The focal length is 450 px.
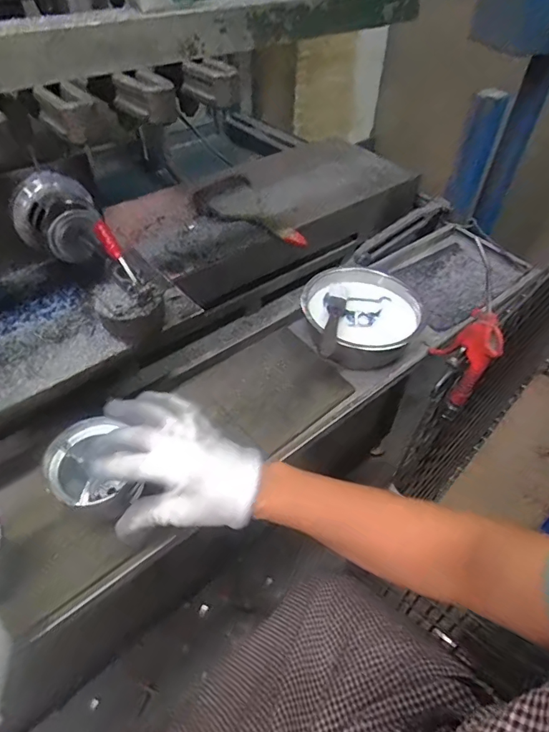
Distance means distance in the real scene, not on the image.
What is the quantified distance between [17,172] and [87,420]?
28.0 cm

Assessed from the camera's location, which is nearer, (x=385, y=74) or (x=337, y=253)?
(x=337, y=253)

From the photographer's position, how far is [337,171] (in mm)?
850

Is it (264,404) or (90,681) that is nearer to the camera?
(264,404)

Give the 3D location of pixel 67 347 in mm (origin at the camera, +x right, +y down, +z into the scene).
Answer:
(-214, -19, 466)

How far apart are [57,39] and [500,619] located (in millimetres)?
559

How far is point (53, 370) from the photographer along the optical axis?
44.5cm

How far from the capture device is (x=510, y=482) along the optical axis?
4.031 feet

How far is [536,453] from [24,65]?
1.41 metres

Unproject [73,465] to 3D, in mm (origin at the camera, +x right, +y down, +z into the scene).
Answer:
(-203, 101, 458)

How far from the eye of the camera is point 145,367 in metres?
0.71

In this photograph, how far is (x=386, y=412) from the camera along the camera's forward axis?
1.37 metres

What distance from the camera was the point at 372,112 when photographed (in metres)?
1.92

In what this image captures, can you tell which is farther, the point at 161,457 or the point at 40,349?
the point at 40,349

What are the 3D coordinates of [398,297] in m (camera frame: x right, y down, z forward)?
(0.185, -0.101, 0.670)

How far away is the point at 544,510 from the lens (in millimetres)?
1159

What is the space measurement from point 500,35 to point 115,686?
4.915 feet

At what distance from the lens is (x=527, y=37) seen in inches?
27.21

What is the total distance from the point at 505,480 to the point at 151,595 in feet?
3.19

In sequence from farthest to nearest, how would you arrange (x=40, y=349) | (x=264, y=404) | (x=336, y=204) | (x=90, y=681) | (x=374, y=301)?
1. (x=90, y=681)
2. (x=336, y=204)
3. (x=374, y=301)
4. (x=264, y=404)
5. (x=40, y=349)

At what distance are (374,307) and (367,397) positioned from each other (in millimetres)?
140

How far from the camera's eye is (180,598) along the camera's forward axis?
1.12m

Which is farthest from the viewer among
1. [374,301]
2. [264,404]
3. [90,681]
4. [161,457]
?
[90,681]
